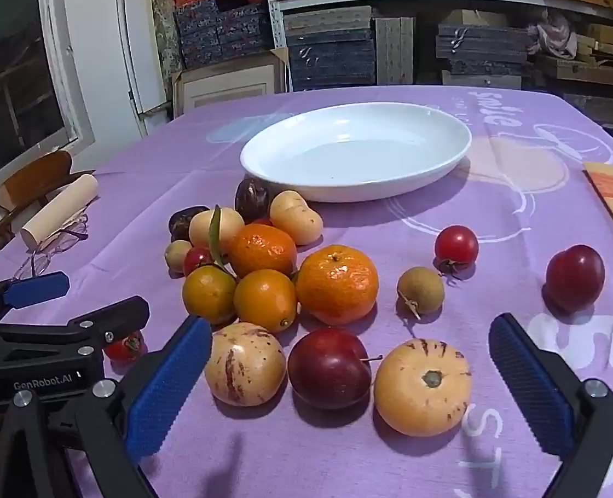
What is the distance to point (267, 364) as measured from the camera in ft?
0.52

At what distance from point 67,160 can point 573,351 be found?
4.254ft

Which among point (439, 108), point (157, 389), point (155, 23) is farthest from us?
point (155, 23)

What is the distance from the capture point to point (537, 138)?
1.217 ft

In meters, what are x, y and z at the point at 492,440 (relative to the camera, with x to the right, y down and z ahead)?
(0.083, 0.093, 0.122)

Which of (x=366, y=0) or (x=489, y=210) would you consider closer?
(x=489, y=210)

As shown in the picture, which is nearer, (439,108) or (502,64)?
(439,108)

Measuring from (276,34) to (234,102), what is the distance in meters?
0.77

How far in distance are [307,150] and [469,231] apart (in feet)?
0.85

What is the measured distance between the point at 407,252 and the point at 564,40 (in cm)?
152.1

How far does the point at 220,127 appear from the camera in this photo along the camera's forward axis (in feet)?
2.01

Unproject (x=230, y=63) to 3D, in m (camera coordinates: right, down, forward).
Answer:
(-0.389, -0.867, 1.403)

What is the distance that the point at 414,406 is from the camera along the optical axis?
12.1cm

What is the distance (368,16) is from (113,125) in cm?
125.2

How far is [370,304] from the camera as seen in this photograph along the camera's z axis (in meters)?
0.19

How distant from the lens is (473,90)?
0.62 meters

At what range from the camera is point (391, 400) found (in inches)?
5.02

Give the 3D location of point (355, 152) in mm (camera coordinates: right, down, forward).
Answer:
(57, -115, 386)

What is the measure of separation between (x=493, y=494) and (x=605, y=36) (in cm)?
156.7

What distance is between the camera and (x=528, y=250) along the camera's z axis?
0.21 meters

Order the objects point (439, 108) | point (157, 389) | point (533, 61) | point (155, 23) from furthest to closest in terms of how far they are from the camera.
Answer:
point (155, 23)
point (533, 61)
point (439, 108)
point (157, 389)

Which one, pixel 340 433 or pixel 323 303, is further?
pixel 323 303

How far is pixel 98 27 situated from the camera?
41.82 inches
